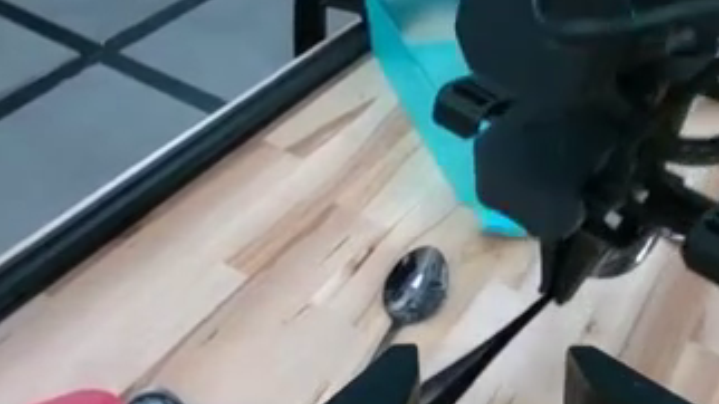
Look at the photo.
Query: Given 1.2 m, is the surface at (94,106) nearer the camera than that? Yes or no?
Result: No
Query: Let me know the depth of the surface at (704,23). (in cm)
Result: About 22.5 cm
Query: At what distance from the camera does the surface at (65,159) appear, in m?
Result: About 1.851 m
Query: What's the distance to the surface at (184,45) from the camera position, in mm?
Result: About 2240 mm
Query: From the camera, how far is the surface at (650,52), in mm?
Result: About 229 mm
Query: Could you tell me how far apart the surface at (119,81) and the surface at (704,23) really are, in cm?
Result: About 204.8 cm
